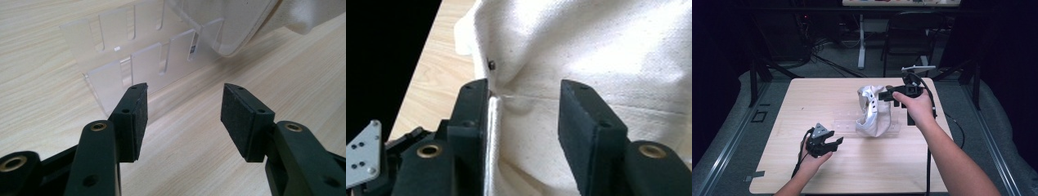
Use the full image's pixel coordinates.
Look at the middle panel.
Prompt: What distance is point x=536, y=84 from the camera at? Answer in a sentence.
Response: The depth of point x=536, y=84 is 161 mm.

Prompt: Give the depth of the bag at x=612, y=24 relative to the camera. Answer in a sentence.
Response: The range from the camera to the bag at x=612, y=24 is 145 mm.

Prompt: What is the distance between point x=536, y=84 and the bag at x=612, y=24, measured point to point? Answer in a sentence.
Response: A straight line from point x=536, y=84 to the bag at x=612, y=24 would be 48 mm long.

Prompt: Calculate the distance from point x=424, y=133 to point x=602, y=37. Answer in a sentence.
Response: The distance from point x=424, y=133 to point x=602, y=37 is 252 mm.

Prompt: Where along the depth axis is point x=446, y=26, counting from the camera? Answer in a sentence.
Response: Point x=446, y=26 lies at roughly 569 mm from the camera.

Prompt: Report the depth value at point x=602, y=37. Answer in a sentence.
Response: Point x=602, y=37 is at a depth of 149 mm.

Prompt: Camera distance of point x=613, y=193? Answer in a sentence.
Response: Point x=613, y=193 sits 83 mm from the camera.

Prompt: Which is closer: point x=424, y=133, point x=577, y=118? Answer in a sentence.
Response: Comparing how far point x=424, y=133 and point x=577, y=118 are from the camera, the nearer is point x=577, y=118.

